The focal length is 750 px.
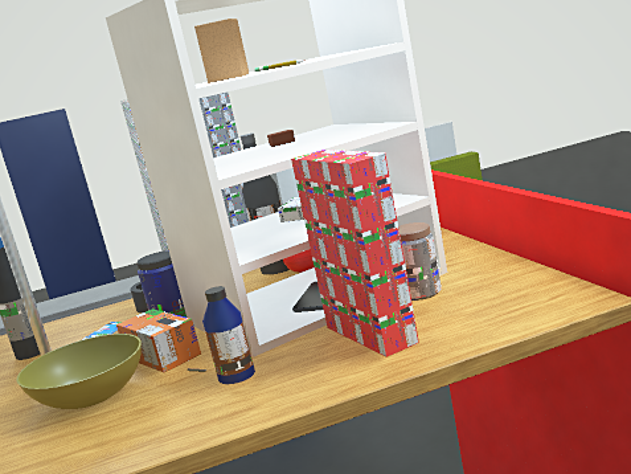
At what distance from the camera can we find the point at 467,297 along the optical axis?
49.38 inches

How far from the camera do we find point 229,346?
3.593ft

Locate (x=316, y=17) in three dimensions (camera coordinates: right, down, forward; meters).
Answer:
(0.003, -0.429, 1.481)

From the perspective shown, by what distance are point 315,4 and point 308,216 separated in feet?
1.671

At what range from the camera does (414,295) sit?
1281 mm

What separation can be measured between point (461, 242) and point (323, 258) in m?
0.481

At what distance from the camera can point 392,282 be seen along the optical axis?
107.5cm

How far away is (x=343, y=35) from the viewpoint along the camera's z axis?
1426mm

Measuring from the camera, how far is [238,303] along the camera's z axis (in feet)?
3.860

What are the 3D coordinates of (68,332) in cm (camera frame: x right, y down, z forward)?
(-50.3, 19.5, 151.8)

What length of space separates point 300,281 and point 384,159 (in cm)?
49.9

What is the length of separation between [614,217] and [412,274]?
33.5cm

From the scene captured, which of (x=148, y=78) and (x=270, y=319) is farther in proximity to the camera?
(x=270, y=319)

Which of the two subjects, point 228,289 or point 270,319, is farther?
point 270,319

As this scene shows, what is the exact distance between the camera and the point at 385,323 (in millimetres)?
1079

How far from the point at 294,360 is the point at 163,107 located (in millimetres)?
447

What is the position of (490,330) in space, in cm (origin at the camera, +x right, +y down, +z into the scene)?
(26.1, 13.9, 110.5)

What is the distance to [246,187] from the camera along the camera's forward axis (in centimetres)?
158.6

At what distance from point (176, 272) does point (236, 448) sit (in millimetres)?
504

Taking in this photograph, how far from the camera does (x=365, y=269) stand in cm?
106.4
